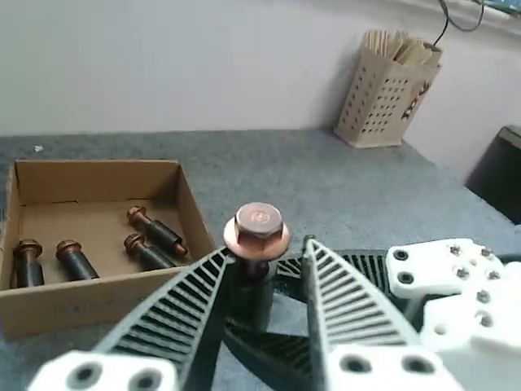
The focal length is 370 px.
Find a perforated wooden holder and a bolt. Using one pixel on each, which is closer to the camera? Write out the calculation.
Perforated wooden holder: at (391, 77), depth ≈ 59.4 cm
Bolt: at (258, 229), depth ≈ 11.4 cm
Compare the depths: 11.4 < 59.4
Closer to the camera: bolt
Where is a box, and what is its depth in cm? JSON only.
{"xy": [90, 297], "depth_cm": 26.1}
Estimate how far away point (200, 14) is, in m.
0.466
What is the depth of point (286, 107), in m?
0.631
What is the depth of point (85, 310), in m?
0.267
